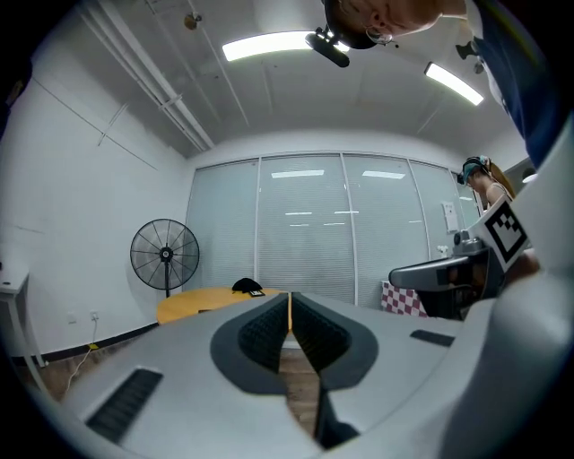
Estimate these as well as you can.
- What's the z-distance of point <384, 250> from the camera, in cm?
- About 132.0 cm from the camera.
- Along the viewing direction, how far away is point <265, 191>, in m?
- 1.602 m.
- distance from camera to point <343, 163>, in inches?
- Its depth is about 61.7 in.
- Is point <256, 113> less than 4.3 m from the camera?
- yes
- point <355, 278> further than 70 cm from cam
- yes
